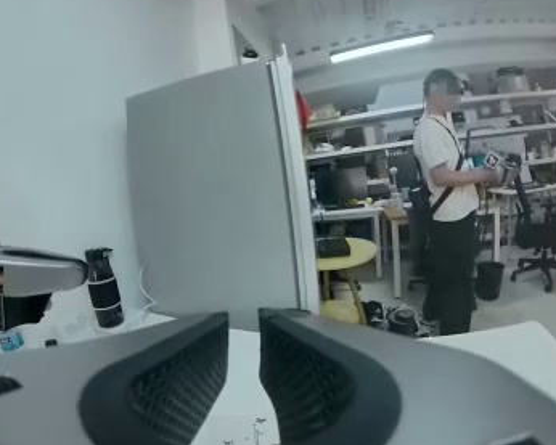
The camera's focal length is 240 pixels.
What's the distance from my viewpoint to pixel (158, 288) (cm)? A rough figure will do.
74 centimetres.
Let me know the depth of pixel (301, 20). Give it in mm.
2182 millimetres.
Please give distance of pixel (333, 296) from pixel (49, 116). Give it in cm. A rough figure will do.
215 centimetres.
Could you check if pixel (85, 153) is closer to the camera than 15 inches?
Nope.
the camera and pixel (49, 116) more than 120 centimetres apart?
Nope.
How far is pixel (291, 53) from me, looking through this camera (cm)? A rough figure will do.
293 centimetres.
